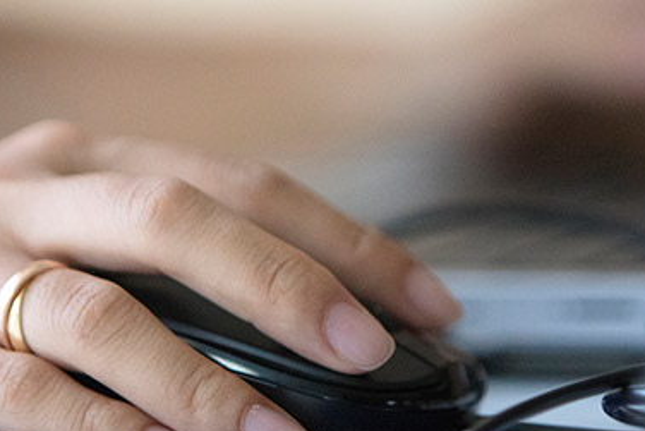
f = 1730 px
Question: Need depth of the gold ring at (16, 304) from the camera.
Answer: Approximately 0.375 m.

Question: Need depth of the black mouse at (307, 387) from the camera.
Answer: Approximately 0.348 m.

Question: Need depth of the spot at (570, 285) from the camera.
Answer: Approximately 0.469 m.

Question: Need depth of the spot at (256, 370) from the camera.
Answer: Approximately 0.355 m.

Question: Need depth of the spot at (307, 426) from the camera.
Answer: Approximately 0.346 m.

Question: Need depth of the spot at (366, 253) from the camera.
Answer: Approximately 0.405 m.

